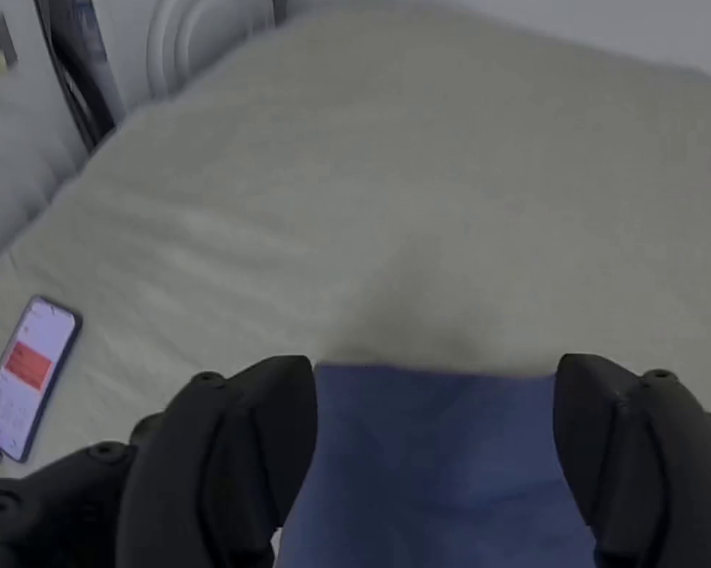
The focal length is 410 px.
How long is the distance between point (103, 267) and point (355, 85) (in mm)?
444

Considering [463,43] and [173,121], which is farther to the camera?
[463,43]

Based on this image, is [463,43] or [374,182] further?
[463,43]

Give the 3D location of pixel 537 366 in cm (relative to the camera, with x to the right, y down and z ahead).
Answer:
(14.8, 7.6, 32.3)

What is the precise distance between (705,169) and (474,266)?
43.2cm

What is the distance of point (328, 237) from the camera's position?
1.361 feet

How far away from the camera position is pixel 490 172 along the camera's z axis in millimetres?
457

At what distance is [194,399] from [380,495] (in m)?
0.229

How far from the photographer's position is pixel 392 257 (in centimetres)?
39.7

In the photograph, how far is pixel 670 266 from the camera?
1.179 feet

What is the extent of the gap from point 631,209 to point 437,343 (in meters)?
0.297

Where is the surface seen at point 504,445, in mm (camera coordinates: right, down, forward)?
(104, 127, 286)

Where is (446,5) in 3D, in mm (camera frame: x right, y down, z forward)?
(213, -702, 855)

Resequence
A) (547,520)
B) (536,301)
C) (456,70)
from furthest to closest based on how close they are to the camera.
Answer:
(456,70) > (536,301) > (547,520)

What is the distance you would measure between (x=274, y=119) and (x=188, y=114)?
5.54 inches

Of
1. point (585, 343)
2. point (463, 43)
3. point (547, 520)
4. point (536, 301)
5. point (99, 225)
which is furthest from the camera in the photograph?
point (463, 43)

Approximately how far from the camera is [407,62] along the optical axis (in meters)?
0.636

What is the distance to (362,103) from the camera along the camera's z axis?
554 mm

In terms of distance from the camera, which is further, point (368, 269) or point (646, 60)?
point (646, 60)

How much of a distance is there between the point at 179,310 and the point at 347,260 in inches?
6.64

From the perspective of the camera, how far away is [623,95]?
576mm

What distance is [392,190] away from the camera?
0.447 meters

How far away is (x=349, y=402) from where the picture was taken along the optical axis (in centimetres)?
31.5
